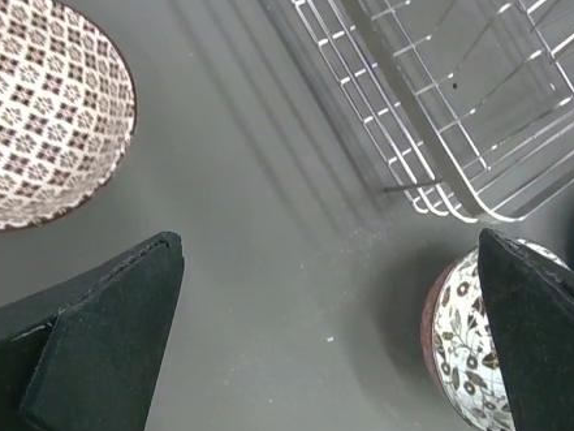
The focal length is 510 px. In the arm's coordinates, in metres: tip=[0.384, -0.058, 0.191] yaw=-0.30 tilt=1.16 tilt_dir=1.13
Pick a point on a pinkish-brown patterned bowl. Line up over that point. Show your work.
Pinkish-brown patterned bowl: pixel (18, 93)
Where the gripper would land: (243, 279)
Error right in the picture ≈ -0.131 m
Error up in the picture ≈ 0.096 m
Picture right, in the arm's axes = (cos(yaw), sin(yaw)) = (cos(-0.30), sin(-0.30)) = (0.955, -0.296)
Picture up, in the arm's axes = (-sin(yaw), cos(yaw)) = (0.296, 0.955)
Move = error right × picture right + error up × picture up = -0.131 × (0.955, -0.296) + 0.096 × (0.296, 0.955) = (-0.097, 0.130) m
Goal = tip + move = (0.384, -0.058) + (-0.097, 0.130) = (0.287, 0.072) m
Distance to move = √((-0.097)² + 0.130²) = 0.162 m
Lined up before moving (within 0.02 m)? 0.162 ≥ 0.02, so no
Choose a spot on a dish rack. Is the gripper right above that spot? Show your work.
Dish rack: pixel (501, 20)
Where the gripper would land: (243, 279)
Error right in the picture ≈ 0.201 m
Error up in the picture ≈ 0.213 m
Picture right, in the arm's axes = (cos(yaw), sin(yaw)) = (cos(-0.30), sin(-0.30)) = (0.955, -0.296)
Picture up, in the arm's axes = (-sin(yaw), cos(yaw)) = (0.296, 0.955)
Move = error right × picture right + error up × picture up = 0.201 × (0.955, -0.296) + 0.213 × (0.296, 0.955) = (0.255, 0.144) m
Goal = tip + move = (0.384, -0.058) + (0.255, 0.144) = (0.639, 0.086) m
Distance to move = √(0.255² + 0.144²) = 0.293 m
Lined up (within 0.02 m)? 0.293 ≥ 0.02, so no
